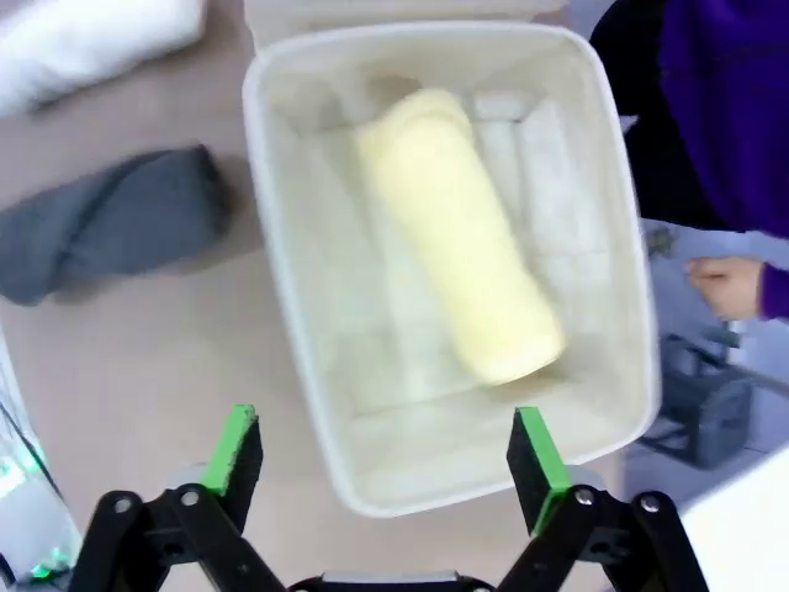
Operator: Does a 20 cm opening suffice to grasp the yellow towel at (457, 284) across its width?
Robot: Yes
